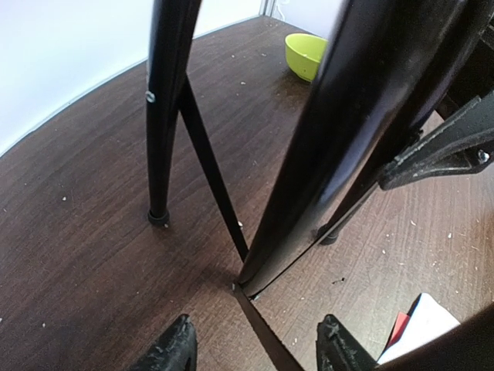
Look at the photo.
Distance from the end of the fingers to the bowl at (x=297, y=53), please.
The gap is 366 millimetres.
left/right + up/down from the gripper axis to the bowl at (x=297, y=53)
Shift 60 millimetres right and 133 millimetres up.
